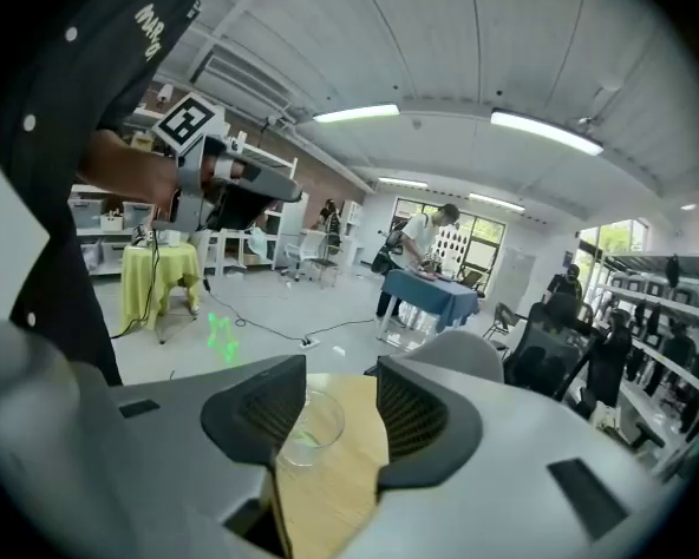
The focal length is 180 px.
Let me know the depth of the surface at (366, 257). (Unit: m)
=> 6.155 meters
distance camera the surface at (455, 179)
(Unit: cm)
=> 323.2 centimeters
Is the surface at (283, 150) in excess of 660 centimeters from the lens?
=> No
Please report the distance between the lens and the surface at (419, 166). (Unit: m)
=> 3.395 meters
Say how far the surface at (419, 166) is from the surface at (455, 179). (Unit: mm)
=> 830 millimeters
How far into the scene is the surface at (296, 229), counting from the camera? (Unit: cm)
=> 333.4 centimeters
